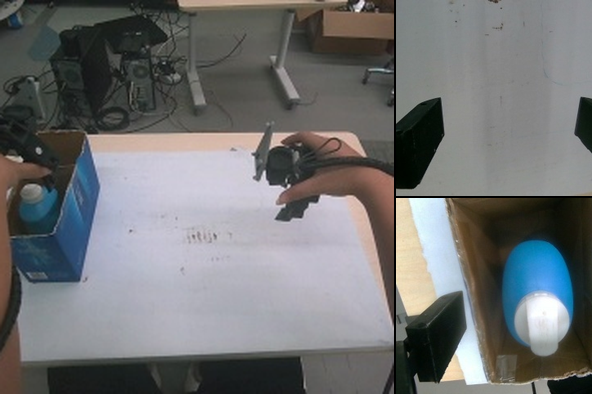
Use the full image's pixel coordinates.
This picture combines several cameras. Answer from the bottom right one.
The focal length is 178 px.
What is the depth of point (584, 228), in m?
0.139
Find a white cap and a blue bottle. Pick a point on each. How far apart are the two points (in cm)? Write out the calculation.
White cap: pixel (541, 324), depth: about 9.9 cm
Blue bottle: pixel (537, 284), depth: about 11.8 cm
Difference in the image plane: about 2.4 cm
Depth difference = 11.8 - 9.9 = 1.9 cm
Total distance = sqrt(difference in the image plane^2 + depth difference^2) = sqrt(2.4^2 + 1.9^2) = 3.1 cm
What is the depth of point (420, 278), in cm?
32.7
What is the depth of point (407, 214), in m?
0.297
